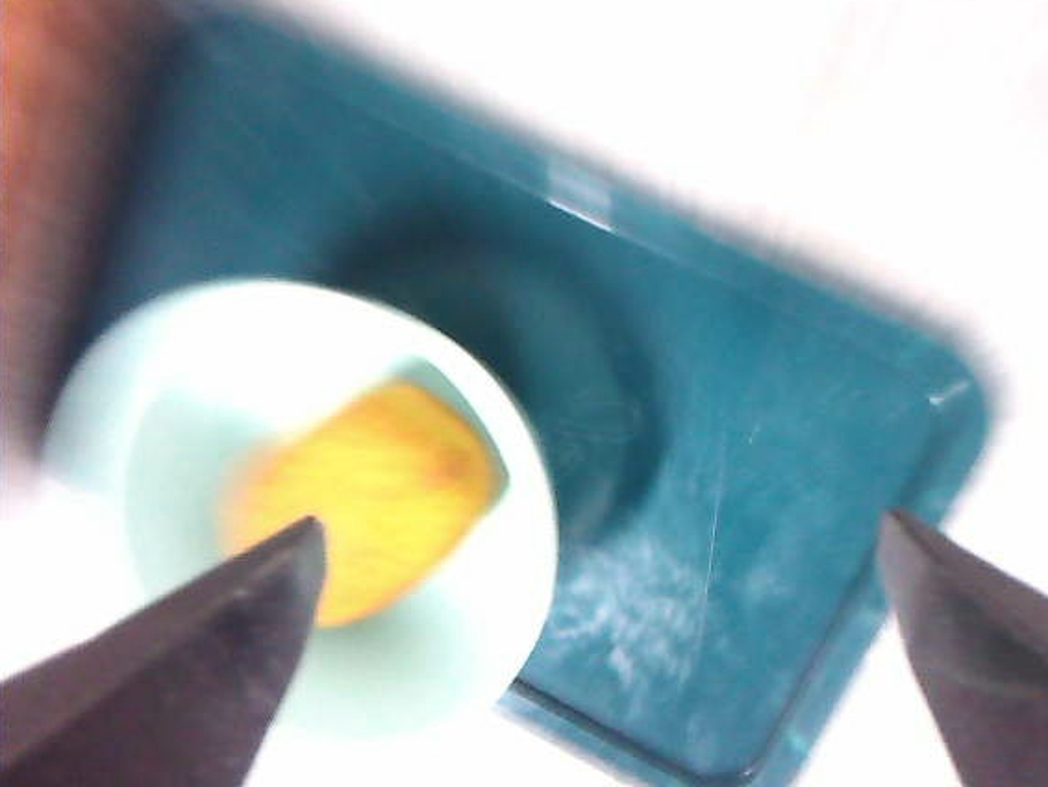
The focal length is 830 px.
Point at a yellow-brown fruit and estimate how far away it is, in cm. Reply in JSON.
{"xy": [367, 500], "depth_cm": 20.7}
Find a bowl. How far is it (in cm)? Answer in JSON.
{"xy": [180, 362], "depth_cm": 21.4}
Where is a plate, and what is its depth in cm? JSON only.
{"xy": [774, 454], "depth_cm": 23.6}
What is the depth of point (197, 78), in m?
0.238
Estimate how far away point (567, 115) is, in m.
0.227
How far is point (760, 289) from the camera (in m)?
0.228
